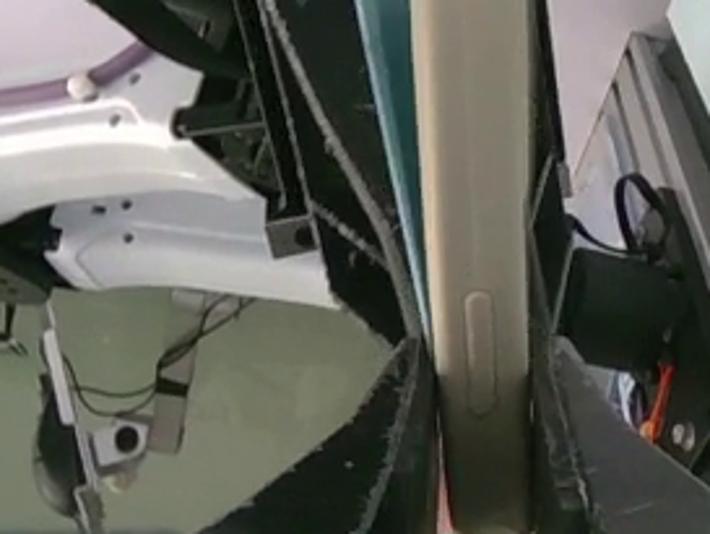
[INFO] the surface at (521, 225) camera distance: 4.6 inches
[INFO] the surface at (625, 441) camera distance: 3.9 inches
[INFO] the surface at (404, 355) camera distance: 5.1 inches
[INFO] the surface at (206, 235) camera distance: 21.1 inches
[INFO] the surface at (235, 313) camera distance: 38.1 inches
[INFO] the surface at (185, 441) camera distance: 44.1 inches
